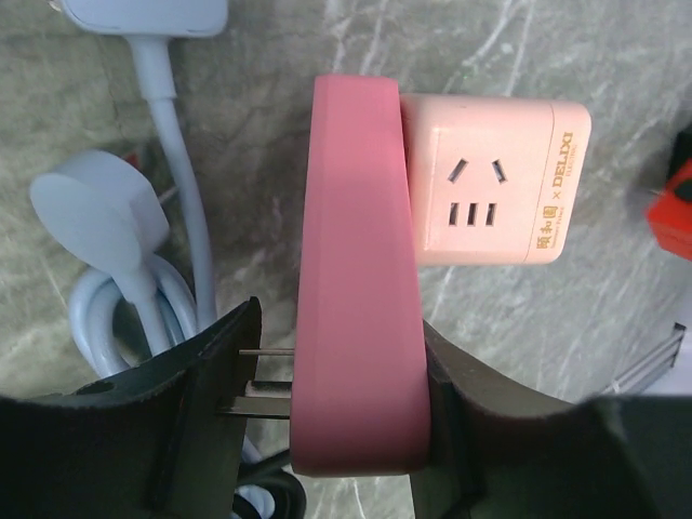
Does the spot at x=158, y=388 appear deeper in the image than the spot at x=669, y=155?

nope

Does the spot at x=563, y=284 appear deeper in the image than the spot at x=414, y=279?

yep

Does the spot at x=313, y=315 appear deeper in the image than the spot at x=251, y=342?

nope

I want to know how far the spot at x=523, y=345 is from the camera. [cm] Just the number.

35.9

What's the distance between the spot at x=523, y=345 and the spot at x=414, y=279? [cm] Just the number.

29.2

